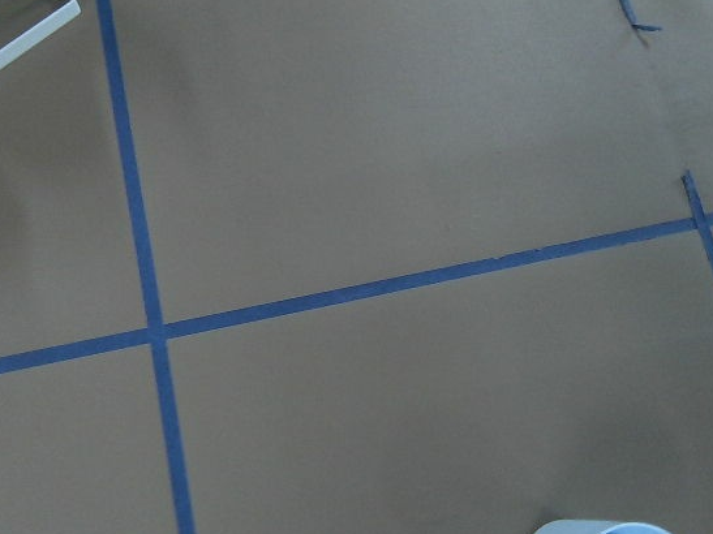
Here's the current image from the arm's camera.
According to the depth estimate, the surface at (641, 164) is 46.6 cm from the camera.
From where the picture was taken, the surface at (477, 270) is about 42.6 cm away.
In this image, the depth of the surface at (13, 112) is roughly 40.4 cm.
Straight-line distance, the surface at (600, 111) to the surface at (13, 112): 42.2 cm.
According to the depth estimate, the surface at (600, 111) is 47.2 cm from the camera.
